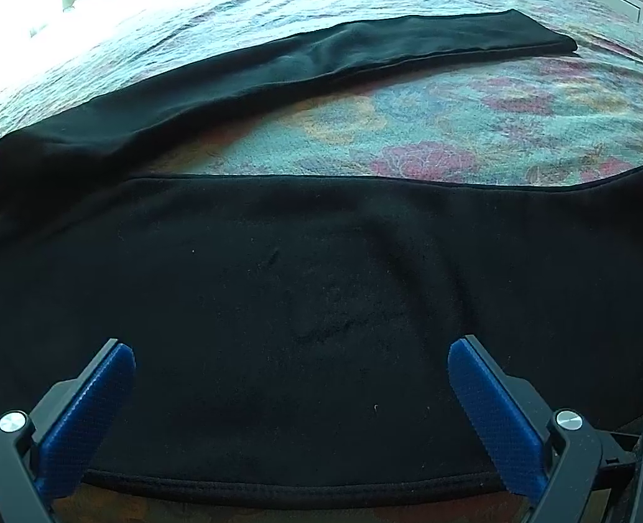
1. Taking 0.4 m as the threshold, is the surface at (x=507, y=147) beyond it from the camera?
no
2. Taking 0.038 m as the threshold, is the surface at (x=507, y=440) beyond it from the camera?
yes
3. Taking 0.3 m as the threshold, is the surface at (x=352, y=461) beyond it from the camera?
no
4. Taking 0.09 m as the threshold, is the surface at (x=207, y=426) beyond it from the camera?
yes
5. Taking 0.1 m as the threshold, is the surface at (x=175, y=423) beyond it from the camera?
yes
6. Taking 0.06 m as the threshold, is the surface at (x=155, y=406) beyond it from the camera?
yes
